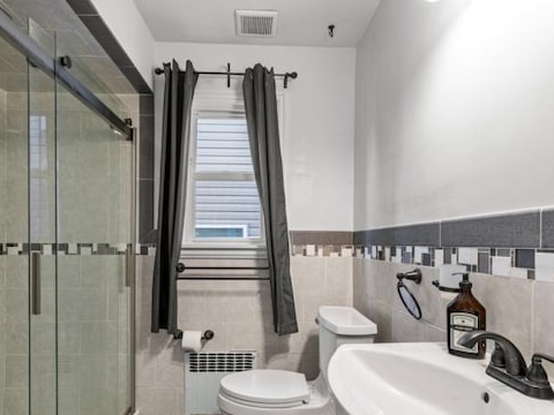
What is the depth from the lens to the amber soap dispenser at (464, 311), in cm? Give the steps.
Opposite edges: (466, 273), (466, 357)
Physical size across the line of sight ≈ 24.4 cm
Size in the image = 357 − 273 = 84 px
Focal length ≈ 340 px
Distance from the camera = focal length × physical size / size in the image = 340 × 24.4 / 84 = 98.8 cm
